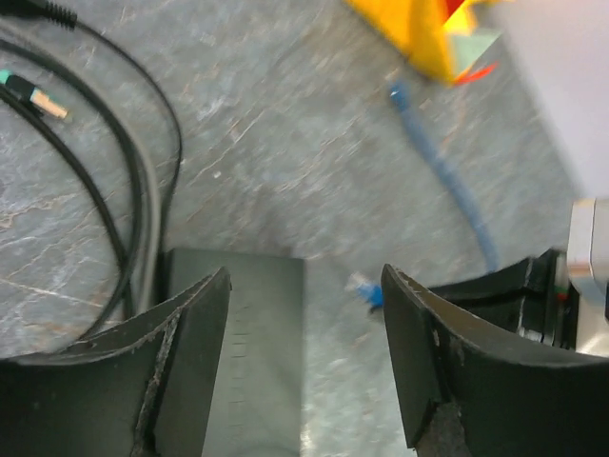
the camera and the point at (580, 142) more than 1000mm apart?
no
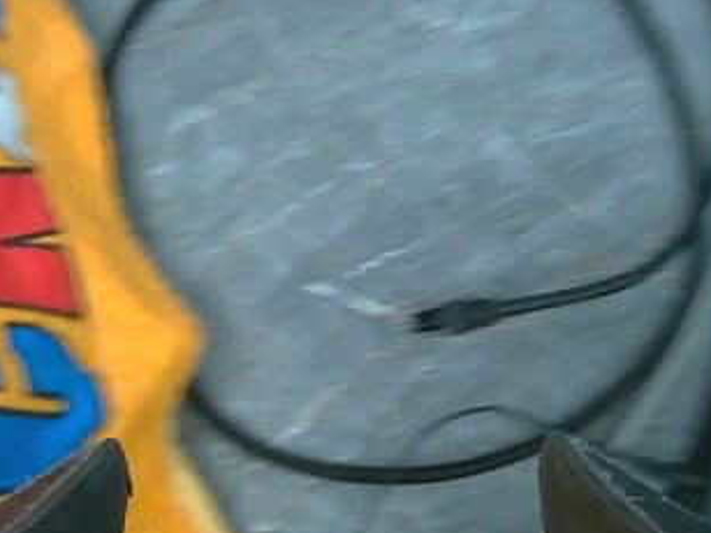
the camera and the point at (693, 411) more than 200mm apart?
yes
